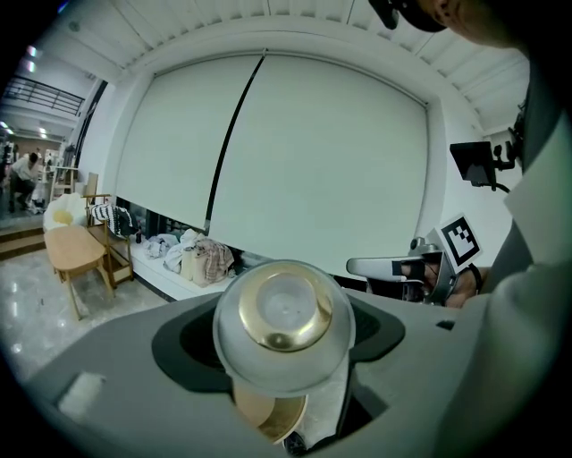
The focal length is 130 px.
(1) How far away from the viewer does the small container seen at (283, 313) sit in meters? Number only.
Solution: 0.076
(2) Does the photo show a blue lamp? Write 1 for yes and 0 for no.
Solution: 0
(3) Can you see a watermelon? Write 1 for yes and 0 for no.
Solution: 0
